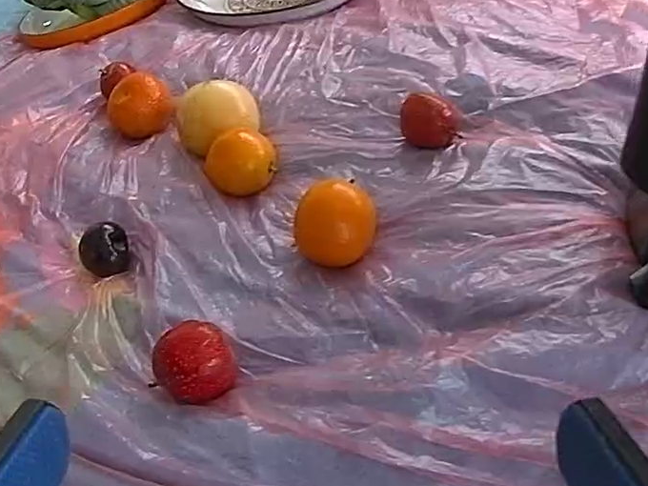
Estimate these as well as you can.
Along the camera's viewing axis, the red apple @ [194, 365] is 23.0 cm out.
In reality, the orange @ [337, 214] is 3.9 cm wide.
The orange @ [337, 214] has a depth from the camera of 27.2 cm.
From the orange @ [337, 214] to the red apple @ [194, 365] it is 9.6 cm.
